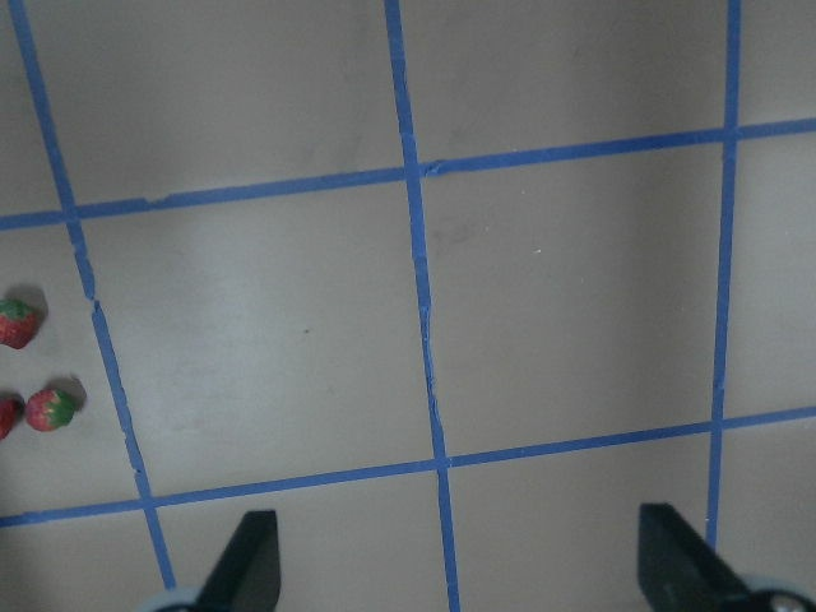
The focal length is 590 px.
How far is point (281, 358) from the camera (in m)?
0.457
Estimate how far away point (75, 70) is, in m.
0.392
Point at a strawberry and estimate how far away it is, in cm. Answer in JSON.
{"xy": [18, 318], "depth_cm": 41.1}
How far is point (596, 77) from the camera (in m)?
0.416
